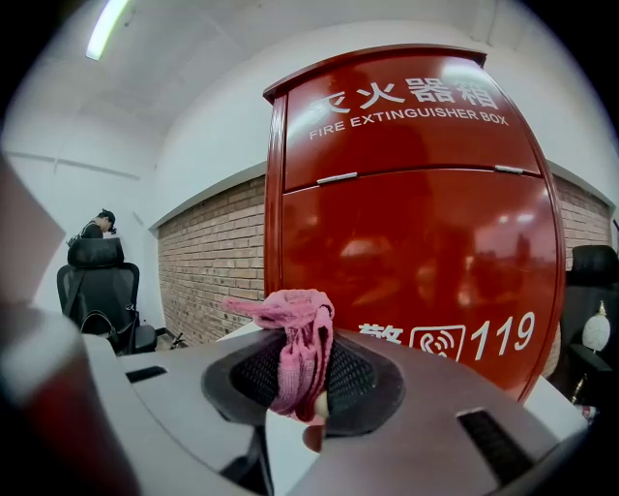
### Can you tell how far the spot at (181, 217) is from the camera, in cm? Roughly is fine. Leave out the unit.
114

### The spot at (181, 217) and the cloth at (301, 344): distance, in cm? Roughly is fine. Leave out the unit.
167

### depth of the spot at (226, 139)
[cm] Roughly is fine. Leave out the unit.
72

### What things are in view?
Red fire extinguisher box, pink cloth, gripper, black office chairs, brick wall, ceiling light

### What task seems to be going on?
A gripper appears to be holding or moving a pink knitted cloth.

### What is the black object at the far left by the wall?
It is a black office chair with a headrest.

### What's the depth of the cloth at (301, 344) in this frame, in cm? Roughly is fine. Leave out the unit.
9

